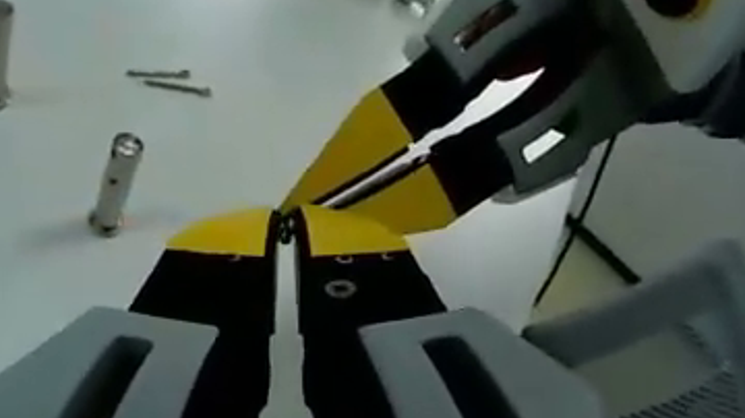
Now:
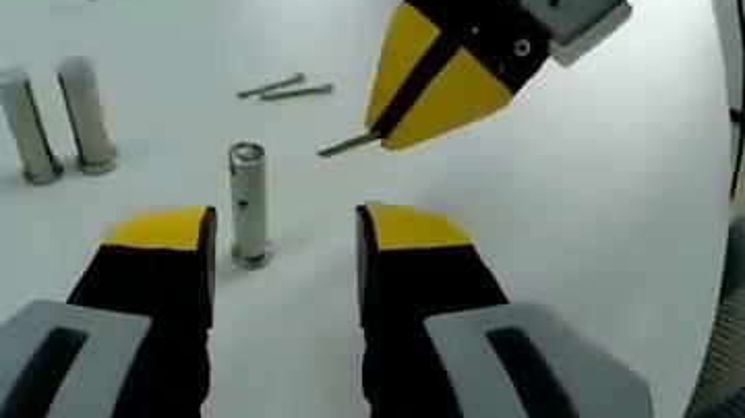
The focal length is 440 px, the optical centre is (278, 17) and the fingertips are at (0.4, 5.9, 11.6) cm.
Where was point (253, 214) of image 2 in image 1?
[119, 192]
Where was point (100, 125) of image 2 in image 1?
[3, 65]
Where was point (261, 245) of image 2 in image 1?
[116, 218]
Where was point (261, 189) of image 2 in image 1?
[132, 174]
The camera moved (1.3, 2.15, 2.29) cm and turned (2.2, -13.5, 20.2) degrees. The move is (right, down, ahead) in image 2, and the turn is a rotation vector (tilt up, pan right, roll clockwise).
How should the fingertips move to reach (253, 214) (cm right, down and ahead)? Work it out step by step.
In image 1: (119, 192)
Lens distortion: too large to triangulate
Depth by eye ≈ 15.8 cm
Right of the camera ≈ -0.9 cm
Down from the camera ≈ 7.7 cm
Offset = (right, down, depth) - fingertips = (-0.9, 7.7, 15.8) - (0.4, 5.9, 11.6) = (-1.3, 1.8, 4.2) cm
Between the fingers? no
